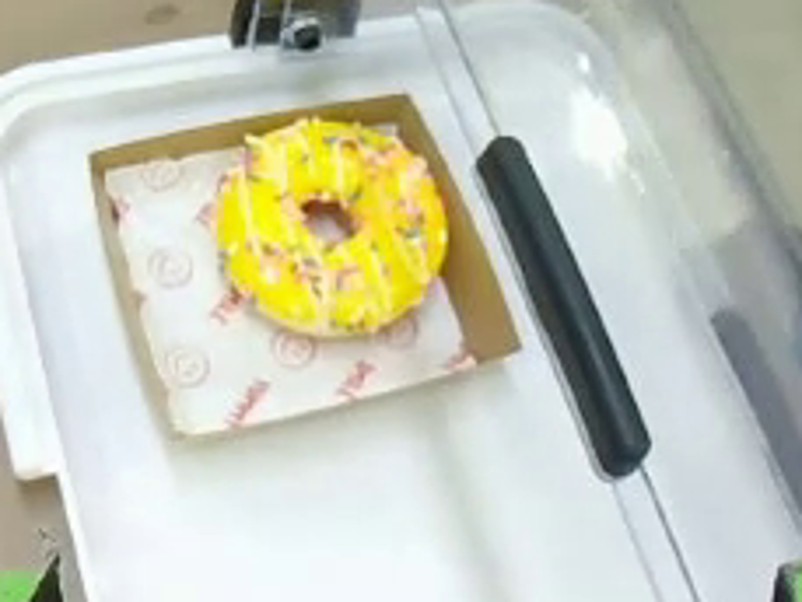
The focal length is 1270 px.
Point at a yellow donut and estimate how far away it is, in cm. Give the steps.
Pixel: (316, 288)
Edges: (215, 227), (446, 227)
Apparent span = 446 − 215 = 231 px
Physical span ≈ 9.3 cm
Distance = focal length × physical span / apparent span = 1270 × 9.3 / 231 = 51.1 cm
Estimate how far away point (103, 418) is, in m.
0.471
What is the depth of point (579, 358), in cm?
30.5
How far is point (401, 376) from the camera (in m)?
0.497
